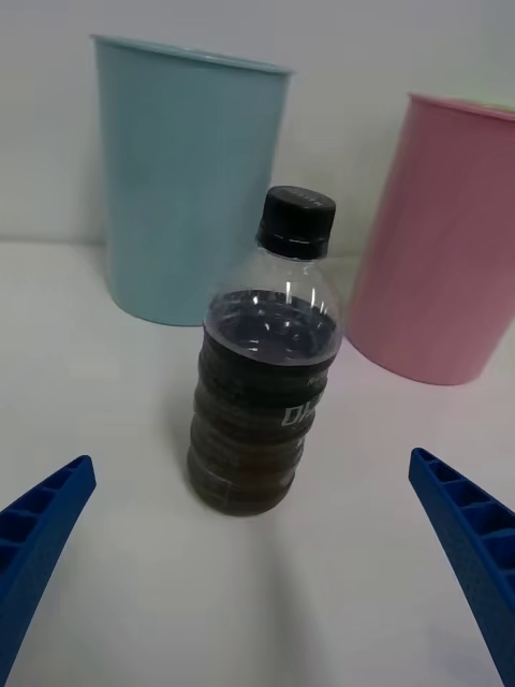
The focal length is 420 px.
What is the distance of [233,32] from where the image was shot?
43.5cm

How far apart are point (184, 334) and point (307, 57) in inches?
13.36

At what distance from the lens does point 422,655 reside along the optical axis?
0.195 metres

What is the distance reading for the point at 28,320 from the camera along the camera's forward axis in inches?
15.06

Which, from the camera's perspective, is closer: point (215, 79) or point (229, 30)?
point (215, 79)

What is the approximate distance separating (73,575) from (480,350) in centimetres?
35.5

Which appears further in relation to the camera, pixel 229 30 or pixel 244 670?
pixel 229 30

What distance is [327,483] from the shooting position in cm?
27.3

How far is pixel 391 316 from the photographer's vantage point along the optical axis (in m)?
0.380

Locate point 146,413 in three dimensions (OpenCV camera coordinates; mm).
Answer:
(-79, 49, 304)

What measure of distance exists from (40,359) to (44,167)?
25.4 centimetres

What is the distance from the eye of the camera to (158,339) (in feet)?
1.268

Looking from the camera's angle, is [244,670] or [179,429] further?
[179,429]

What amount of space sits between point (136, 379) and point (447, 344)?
0.872 feet

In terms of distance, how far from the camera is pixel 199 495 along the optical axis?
0.250m

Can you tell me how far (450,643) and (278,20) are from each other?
21.39 inches

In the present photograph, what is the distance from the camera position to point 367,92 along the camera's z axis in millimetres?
499

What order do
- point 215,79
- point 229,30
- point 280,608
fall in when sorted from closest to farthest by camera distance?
1. point 280,608
2. point 215,79
3. point 229,30

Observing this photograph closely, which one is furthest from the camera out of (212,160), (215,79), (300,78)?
(300,78)

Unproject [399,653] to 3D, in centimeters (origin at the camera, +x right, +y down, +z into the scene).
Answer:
(6.7, 14.3, 19.5)

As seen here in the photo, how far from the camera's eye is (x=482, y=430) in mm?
343

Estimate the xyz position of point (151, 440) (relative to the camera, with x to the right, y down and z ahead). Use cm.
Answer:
(-7.0, 6.4, 28.2)

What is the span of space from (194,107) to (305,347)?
0.693ft
